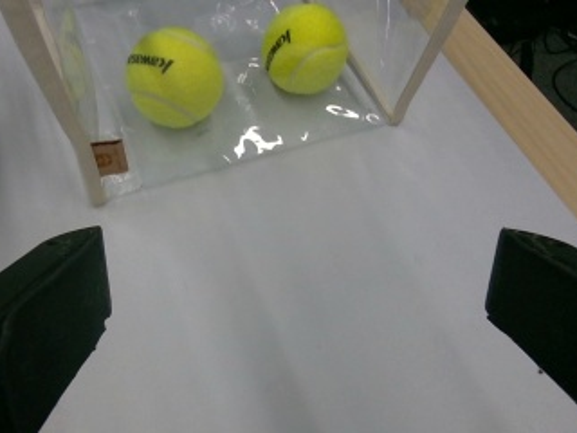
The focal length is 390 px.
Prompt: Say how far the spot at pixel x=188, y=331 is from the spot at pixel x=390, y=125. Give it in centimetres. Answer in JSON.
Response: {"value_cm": 22.8}

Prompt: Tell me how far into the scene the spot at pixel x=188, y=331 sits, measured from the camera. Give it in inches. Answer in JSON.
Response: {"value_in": 9.2}

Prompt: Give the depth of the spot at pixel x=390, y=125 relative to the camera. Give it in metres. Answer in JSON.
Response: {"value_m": 0.333}

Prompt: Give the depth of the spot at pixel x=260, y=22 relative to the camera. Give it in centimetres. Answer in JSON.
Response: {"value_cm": 36.6}

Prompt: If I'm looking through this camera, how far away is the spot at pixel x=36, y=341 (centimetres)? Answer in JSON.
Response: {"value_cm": 5.9}

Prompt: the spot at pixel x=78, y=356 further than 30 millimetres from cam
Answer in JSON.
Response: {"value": true}

